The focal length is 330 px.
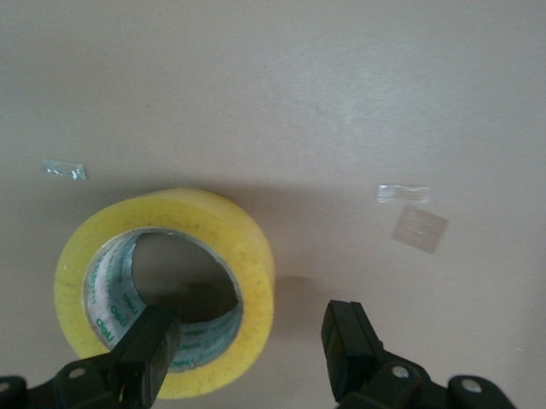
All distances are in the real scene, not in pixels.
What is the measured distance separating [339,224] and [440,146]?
0.08m

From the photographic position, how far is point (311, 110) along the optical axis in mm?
194

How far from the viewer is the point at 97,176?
20.2cm

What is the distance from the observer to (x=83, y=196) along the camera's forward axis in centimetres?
20.5

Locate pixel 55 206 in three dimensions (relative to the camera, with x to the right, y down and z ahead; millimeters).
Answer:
(-138, 1, 206)

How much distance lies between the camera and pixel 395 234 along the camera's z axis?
0.20 m

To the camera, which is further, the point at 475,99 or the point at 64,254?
the point at 475,99

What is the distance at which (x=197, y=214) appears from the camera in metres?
0.15

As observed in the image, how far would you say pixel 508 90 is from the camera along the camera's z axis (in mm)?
190

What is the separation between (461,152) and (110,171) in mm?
213

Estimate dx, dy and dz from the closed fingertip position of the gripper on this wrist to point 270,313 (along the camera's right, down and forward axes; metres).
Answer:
(0.009, -0.006, -0.001)

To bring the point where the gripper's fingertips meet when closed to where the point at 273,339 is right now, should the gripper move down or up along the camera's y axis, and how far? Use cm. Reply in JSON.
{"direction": "down", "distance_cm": 2.8}

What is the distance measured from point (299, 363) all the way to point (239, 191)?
0.399ft

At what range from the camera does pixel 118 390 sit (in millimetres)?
109

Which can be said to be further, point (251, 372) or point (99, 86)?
point (251, 372)

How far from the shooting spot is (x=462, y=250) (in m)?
0.20

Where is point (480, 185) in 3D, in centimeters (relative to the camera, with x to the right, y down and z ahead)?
(12.5, -1.2, 19.9)

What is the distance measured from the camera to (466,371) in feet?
0.71

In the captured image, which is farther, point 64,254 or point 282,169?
point 282,169

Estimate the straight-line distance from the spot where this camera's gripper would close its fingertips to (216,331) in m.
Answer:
0.04

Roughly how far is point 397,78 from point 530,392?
8.81 inches

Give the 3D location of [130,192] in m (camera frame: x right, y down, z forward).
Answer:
(-0.089, -0.008, 0.204)

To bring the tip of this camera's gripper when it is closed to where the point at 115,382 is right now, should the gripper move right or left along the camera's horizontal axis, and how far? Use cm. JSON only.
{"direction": "left", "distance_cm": 4.3}

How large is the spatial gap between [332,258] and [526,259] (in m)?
0.12

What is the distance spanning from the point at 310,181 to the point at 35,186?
6.73 inches
